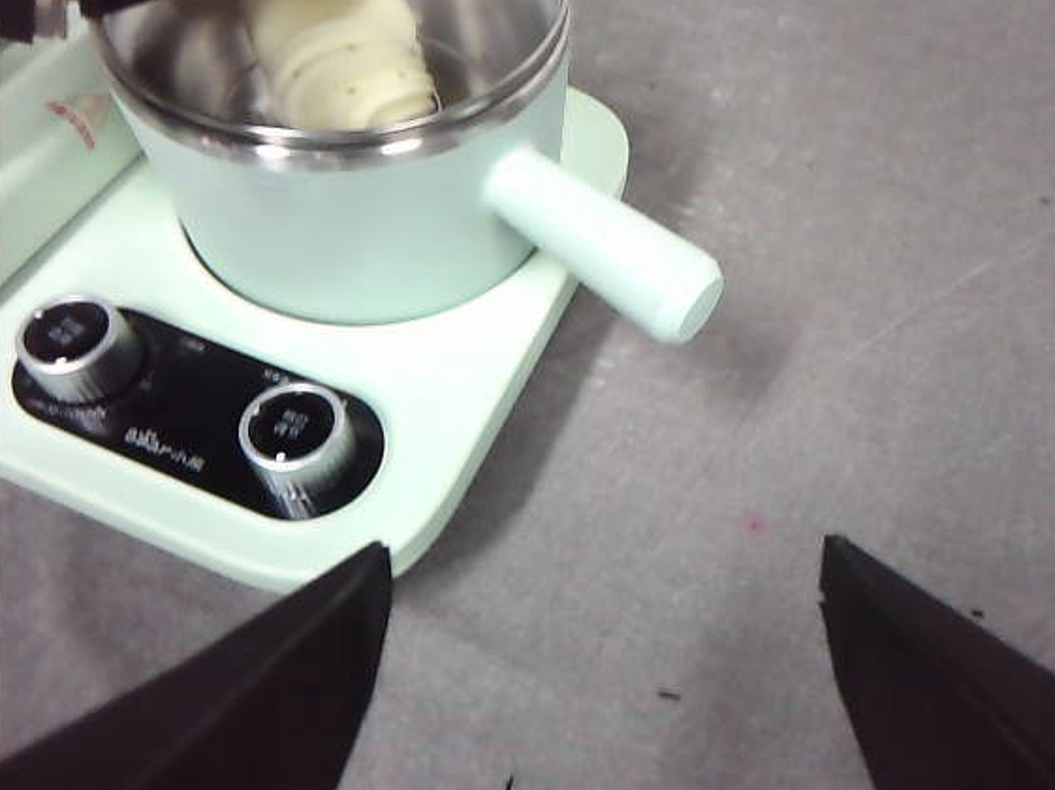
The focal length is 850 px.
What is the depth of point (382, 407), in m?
0.298
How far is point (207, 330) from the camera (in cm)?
31.1
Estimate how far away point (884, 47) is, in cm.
52.6
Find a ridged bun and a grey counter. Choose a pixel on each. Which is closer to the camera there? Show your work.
Ridged bun: at (348, 47), depth ≈ 29.3 cm
Grey counter: at (929, 294), depth ≈ 41.9 cm
Comparison: 29.3 < 41.9
Closer: ridged bun
